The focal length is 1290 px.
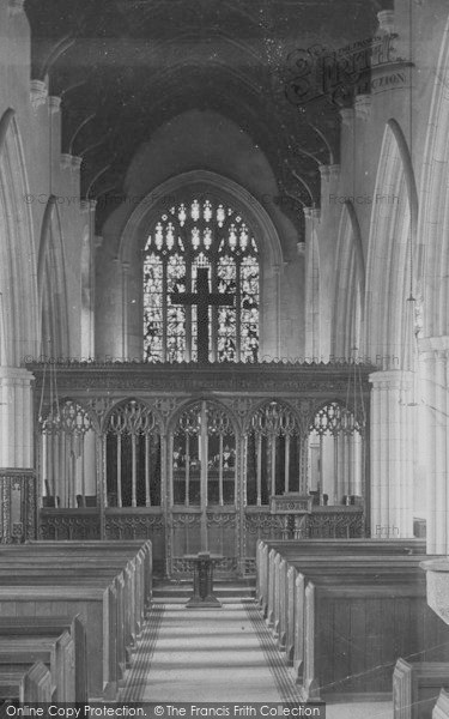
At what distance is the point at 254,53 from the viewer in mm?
21859

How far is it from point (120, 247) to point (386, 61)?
37.6 feet

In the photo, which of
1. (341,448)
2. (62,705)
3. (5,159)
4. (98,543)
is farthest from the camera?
(341,448)

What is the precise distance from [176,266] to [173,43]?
692 cm

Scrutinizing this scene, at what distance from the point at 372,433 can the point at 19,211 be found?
5.79 m

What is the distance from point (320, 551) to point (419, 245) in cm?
425

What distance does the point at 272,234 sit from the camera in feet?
90.8

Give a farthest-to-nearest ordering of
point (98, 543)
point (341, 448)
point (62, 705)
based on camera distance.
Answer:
point (341, 448) > point (98, 543) > point (62, 705)

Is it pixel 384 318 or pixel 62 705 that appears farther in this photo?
pixel 384 318

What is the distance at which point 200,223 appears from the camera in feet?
93.0

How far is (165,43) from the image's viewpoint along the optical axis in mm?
22359

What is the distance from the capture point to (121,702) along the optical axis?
8.46 metres

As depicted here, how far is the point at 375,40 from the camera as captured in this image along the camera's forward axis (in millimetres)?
17188

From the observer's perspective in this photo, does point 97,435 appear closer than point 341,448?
Yes

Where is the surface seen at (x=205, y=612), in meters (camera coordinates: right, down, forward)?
(-0.21, 2.77, 14.08)

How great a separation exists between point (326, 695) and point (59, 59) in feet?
44.8

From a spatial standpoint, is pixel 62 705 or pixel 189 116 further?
pixel 189 116

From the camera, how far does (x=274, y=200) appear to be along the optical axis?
27.4 m

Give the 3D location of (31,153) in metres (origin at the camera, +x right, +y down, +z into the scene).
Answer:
(-2.76, -2.94, 18.45)

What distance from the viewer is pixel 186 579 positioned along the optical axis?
17.1m

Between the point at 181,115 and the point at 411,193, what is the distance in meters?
12.3

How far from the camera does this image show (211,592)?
603 inches

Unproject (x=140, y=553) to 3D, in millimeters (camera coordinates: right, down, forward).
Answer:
(-828, 1909, 12719)
